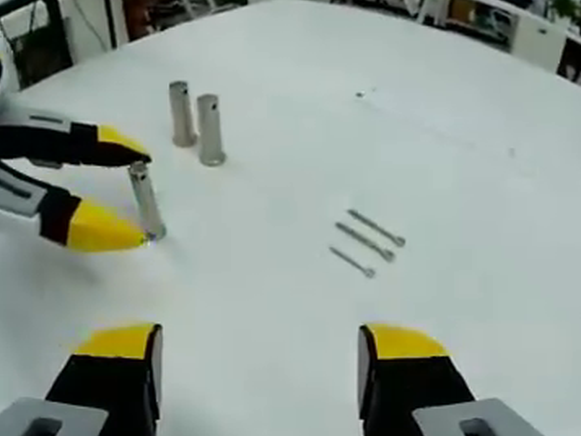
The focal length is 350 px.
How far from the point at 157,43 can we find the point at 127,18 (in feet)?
5.985

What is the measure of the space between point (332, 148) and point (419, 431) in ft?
0.999

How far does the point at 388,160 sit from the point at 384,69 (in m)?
0.268

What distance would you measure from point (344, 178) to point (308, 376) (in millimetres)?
181

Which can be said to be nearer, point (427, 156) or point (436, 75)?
point (427, 156)

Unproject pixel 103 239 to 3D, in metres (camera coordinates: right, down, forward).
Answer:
(-0.103, 0.015, 0.172)

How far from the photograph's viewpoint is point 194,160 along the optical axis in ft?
1.031

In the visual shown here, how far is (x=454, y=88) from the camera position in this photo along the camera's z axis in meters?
0.488

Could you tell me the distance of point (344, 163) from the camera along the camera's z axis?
325mm

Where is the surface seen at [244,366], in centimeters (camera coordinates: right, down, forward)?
(-2.4, 8.6, 18.5)

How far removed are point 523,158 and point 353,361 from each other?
341 millimetres

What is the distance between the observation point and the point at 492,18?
3281mm

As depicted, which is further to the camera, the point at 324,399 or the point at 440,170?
the point at 440,170

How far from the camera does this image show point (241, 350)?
192 mm

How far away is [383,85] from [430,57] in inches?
8.96

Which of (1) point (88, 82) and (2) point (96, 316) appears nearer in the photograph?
(2) point (96, 316)

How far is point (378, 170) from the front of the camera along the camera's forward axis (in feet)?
1.052

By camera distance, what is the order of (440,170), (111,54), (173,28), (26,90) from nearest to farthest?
(440,170) < (26,90) < (111,54) < (173,28)

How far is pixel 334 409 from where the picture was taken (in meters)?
0.170

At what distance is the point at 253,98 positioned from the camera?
0.408 meters

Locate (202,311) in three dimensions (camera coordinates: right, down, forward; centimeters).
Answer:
(-5.3, 6.0, 20.7)

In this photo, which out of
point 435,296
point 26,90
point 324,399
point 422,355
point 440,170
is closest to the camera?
point 422,355

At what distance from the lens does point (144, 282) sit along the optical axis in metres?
0.217
